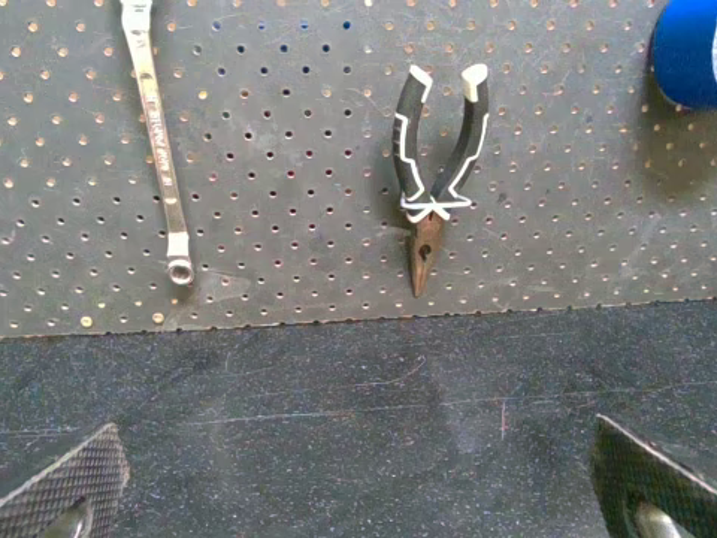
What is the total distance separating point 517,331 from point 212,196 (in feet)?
0.802

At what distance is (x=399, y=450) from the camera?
0.276 m

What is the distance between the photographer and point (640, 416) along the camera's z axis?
302 millimetres

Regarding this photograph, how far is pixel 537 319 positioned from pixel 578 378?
67 mm

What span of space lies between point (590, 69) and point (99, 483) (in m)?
0.353

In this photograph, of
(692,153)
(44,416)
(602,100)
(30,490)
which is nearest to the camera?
(30,490)

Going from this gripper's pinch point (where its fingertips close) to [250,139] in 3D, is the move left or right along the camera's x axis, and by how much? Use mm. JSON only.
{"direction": "left", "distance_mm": 68}

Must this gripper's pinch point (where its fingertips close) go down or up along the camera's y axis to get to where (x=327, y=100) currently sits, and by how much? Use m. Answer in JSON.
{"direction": "up", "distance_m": 0.144}

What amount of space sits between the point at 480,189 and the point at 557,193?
59mm

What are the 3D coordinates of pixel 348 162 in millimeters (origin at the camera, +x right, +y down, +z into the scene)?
(-7, -72, 328)

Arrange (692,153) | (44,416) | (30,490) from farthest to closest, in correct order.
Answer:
(692,153) > (44,416) > (30,490)

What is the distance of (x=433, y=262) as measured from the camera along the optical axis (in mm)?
368

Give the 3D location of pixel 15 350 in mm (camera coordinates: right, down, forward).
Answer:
(-248, 59, 340)

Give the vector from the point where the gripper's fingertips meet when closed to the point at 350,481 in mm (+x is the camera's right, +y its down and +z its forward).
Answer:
(-2, 78, 161)

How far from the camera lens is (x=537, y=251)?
1.229 feet

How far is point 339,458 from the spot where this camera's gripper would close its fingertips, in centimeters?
18.8

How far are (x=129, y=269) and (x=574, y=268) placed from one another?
0.336 metres

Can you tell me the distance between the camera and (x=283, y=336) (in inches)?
14.15

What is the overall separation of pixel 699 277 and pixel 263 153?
0.363 metres

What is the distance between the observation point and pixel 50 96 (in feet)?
0.944

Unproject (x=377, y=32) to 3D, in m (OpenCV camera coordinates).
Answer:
(0.011, -0.145, 0.297)

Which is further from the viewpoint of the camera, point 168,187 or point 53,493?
point 168,187

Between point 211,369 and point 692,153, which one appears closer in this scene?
point 211,369

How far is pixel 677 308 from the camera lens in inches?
15.87

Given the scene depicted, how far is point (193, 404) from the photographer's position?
0.986ft

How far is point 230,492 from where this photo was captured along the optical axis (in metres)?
0.250
